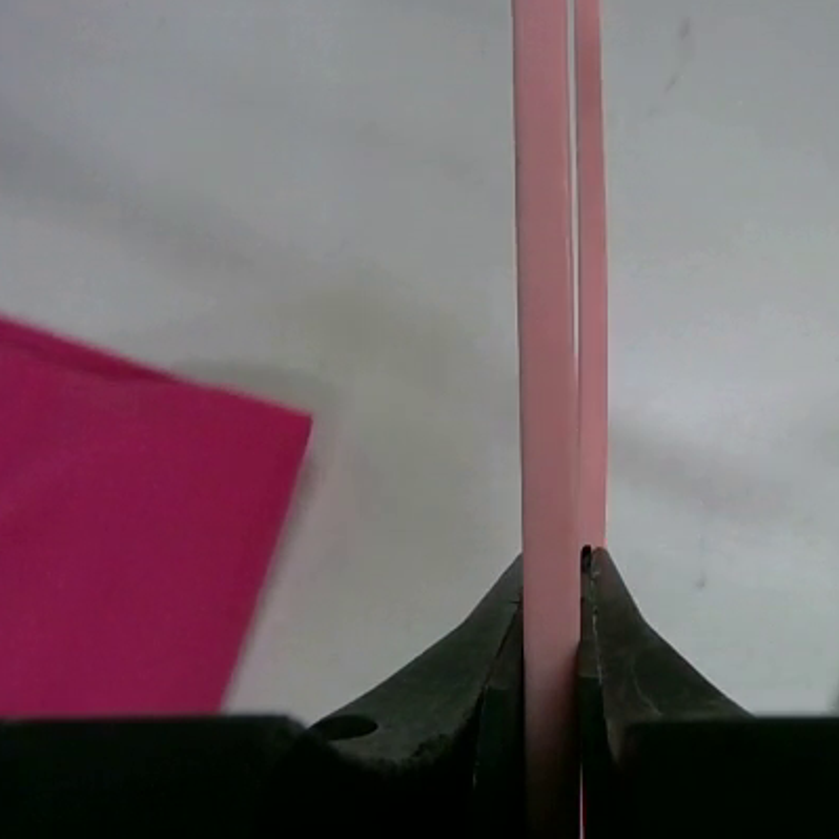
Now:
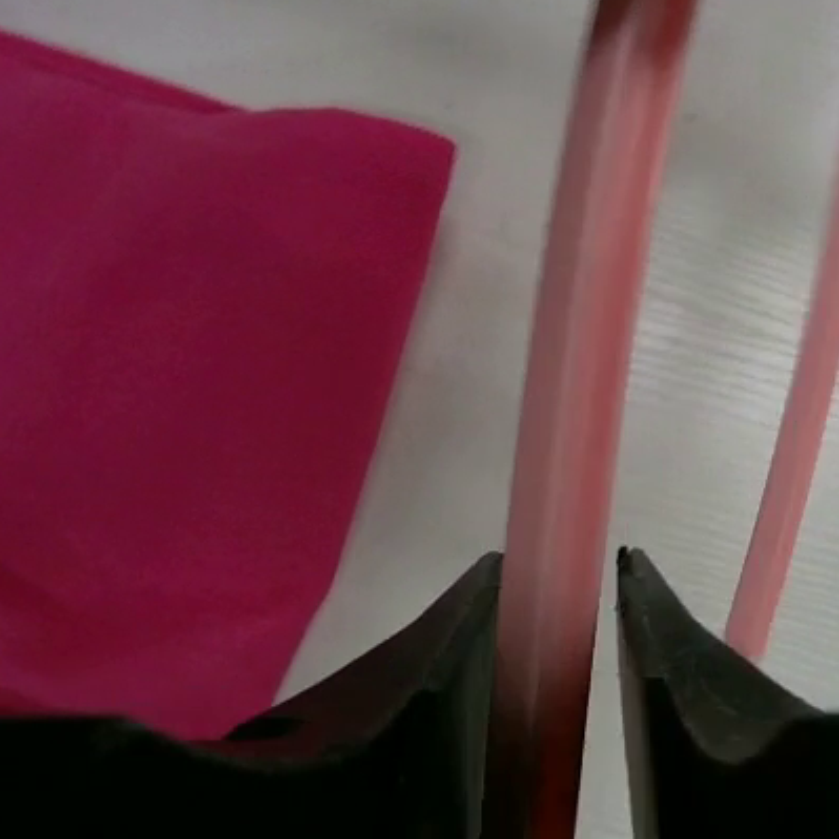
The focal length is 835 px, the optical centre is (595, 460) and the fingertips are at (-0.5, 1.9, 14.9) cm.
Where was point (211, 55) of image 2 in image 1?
[131, 324]
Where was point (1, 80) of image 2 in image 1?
out of view
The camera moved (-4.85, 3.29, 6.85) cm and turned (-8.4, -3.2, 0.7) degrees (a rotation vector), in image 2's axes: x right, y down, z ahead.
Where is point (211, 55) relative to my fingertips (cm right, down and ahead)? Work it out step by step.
In image 1: (131, 324)
Lens distortion: small
Corrected for the turn = (131, 324) rotated by (8.4, 3.2, -0.7) degrees = (173, 206)
Shift in y = 206 − 55 = 151 px
Pixels from centre = 206 − 460 = -254 px
Depth = (focal length × move down − pixels from centre × move ahead) / shift = (835 × 3.29 − (-254) × 6.85) / 151 = (2747.15 − (-1739.9)) / 151 = 4487.05 / 151 = 29.7 cm
Right of the camera ≈ -13.9 cm
Down from the camera ≈ -14.6 cm
From the fingertips = (right, down, depth) − fingertips = (-13.9, -14.6, 29.7) − (-0.5, 1.9, 14.9) = (-13.4, -16.5, 14.8) cm
If I closed now, would that point be between the fingertips? no
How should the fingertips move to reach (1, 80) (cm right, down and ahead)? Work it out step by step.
In image 1: out of view, so can't triangulate
Estimated depth ≈ 26.7 cm
Right of the camera ≈ -19.3 cm
Down from the camera ≈ -12.3 cm
From the fingertips = (right, down, depth) − fingertips = (-19.3, -12.3, 26.7) − (-0.5, 1.9, 14.9) = (-18.8, -14.2, 11.8) cm
If I closed now, would that point be between the fingertips? no
